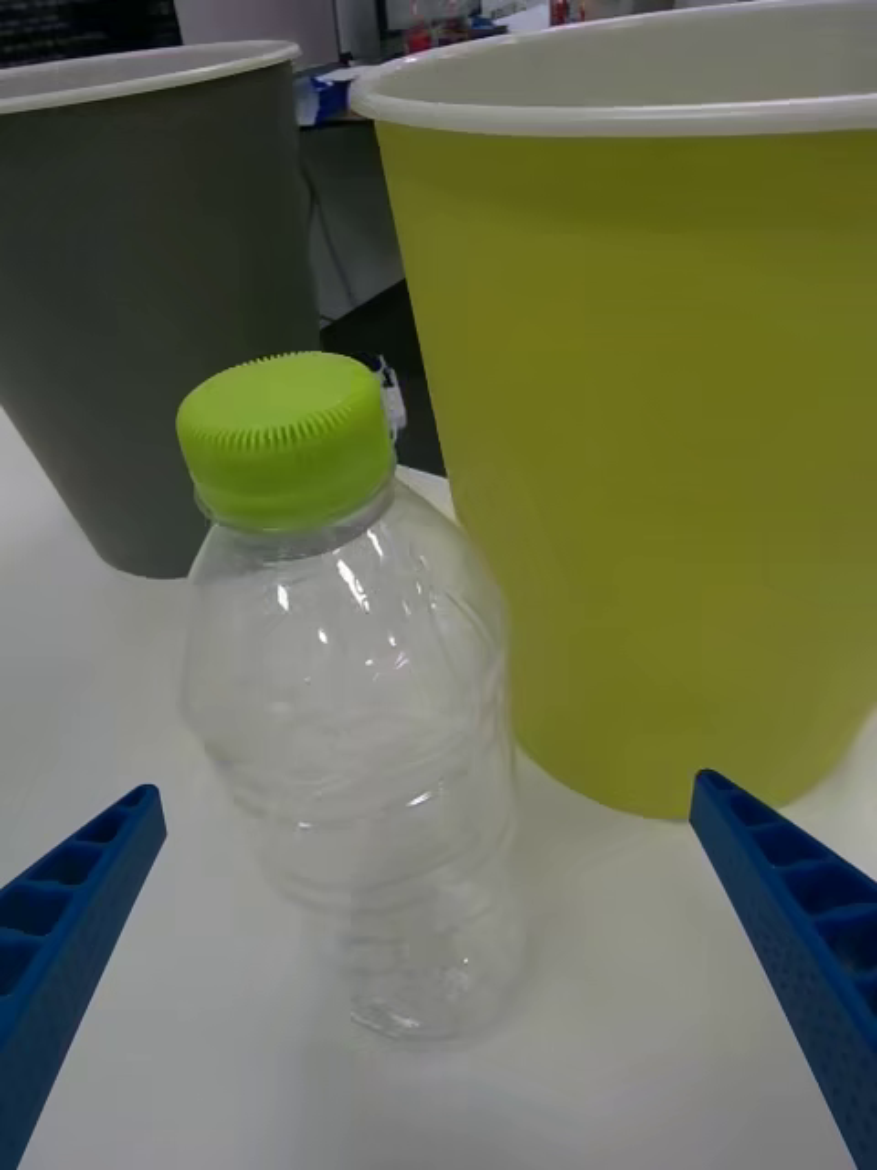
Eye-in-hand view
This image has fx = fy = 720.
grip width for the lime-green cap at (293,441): 1 in
